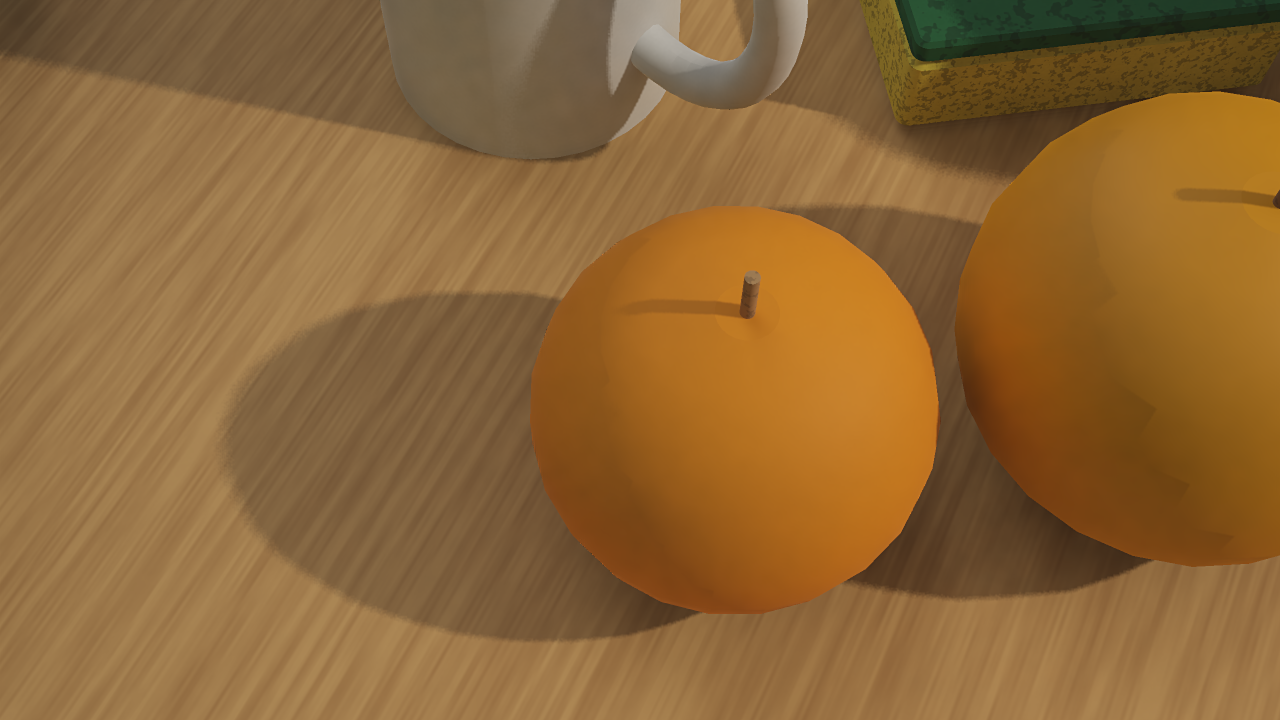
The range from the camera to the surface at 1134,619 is 0.275 m.
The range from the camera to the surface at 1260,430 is 0.224 m.
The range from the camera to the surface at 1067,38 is 0.311 m.
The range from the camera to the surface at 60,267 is 0.310 m.
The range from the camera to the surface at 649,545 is 0.234 m.
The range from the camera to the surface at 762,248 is 0.238 m.
